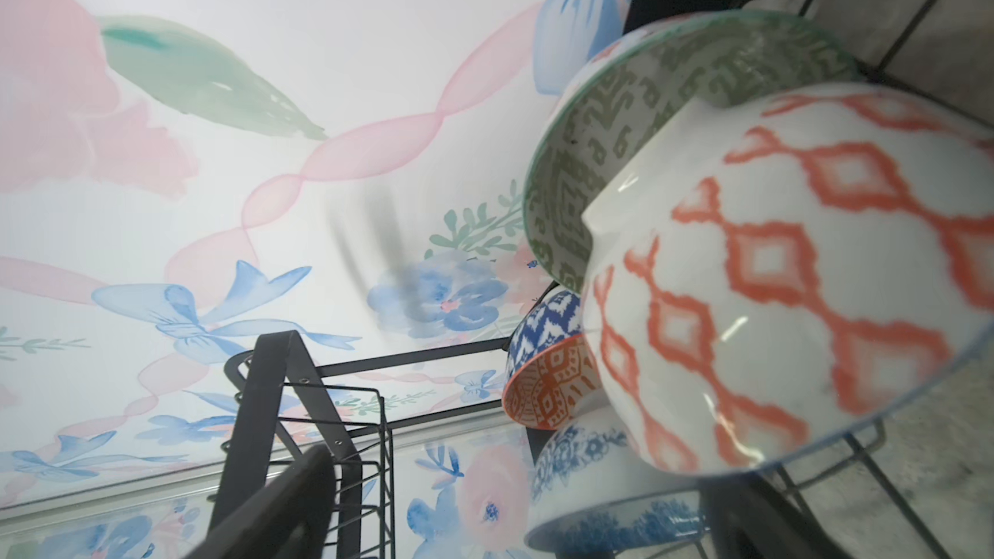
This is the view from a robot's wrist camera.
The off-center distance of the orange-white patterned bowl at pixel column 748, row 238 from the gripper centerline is 4 cm right.
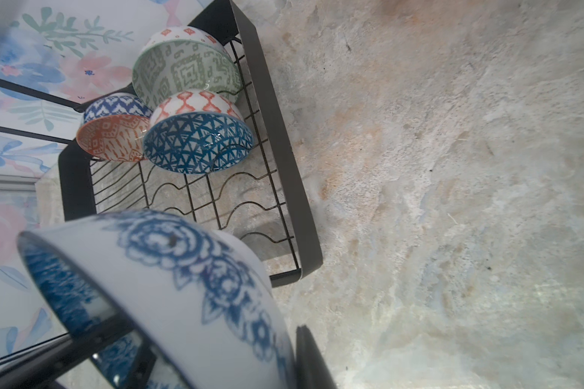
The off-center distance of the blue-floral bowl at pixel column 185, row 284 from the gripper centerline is 2 cm left.
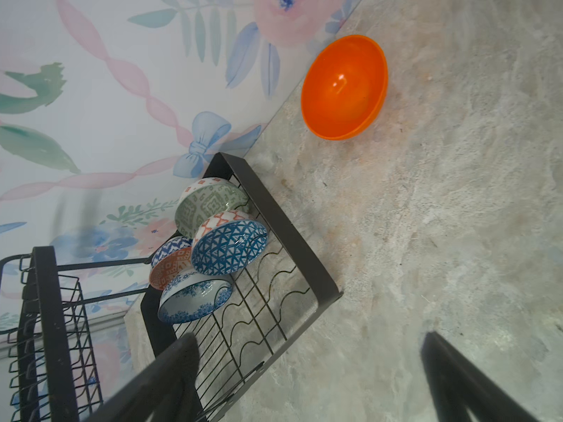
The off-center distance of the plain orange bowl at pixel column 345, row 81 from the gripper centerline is 5 cm right.
